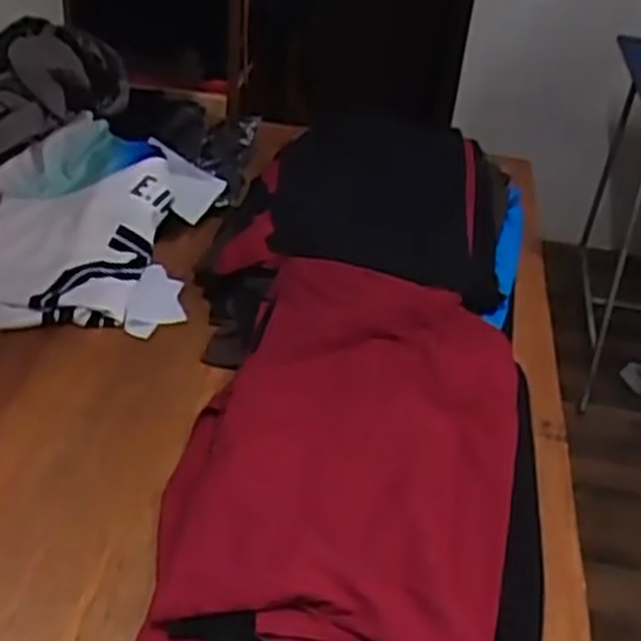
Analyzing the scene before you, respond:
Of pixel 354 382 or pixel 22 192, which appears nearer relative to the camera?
pixel 354 382

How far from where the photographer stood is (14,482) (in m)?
0.93

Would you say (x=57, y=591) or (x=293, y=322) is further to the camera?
(x=293, y=322)

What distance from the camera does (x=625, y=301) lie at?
2.52 meters

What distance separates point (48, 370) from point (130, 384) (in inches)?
3.83

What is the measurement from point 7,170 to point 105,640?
0.75m

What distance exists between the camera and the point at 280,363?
1066 mm

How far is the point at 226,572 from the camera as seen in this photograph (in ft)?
2.76

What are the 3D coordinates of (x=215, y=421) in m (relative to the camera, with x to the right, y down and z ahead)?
(-0.118, 0.114, 1.020)

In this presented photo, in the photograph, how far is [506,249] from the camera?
1.42 m

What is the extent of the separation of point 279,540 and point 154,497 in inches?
6.26

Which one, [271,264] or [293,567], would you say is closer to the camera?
[293,567]

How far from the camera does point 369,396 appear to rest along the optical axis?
102.7 cm

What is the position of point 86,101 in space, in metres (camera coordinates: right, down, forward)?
(-0.351, -0.327, 1.369)

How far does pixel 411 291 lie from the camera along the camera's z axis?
110.6 centimetres

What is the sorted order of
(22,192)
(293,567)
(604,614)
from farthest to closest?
(604,614), (22,192), (293,567)

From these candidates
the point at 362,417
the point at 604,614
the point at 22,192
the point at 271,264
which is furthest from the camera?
the point at 604,614

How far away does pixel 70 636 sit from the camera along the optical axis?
79.9 cm

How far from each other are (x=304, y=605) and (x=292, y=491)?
0.15 m

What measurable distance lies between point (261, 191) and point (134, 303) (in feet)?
0.96

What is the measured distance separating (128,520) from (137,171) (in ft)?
1.98

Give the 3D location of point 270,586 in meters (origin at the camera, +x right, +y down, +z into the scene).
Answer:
(-0.045, 0.238, 0.801)

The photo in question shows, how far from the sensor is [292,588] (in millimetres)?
802
